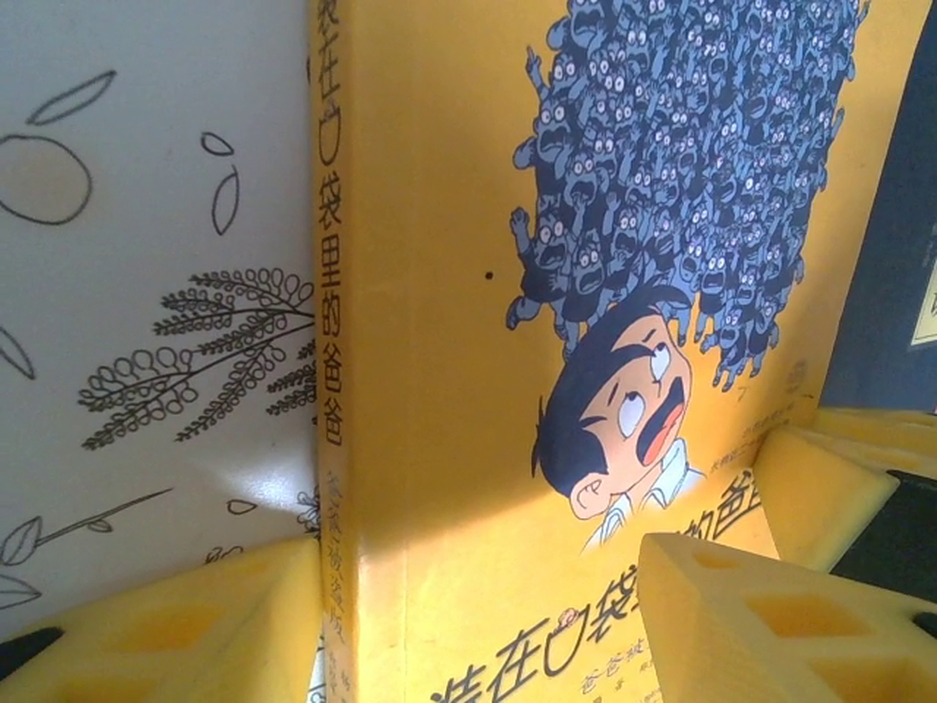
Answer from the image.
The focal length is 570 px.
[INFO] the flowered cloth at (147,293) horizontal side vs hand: left
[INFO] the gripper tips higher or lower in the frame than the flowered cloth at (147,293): lower
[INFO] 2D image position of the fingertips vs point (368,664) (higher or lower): higher
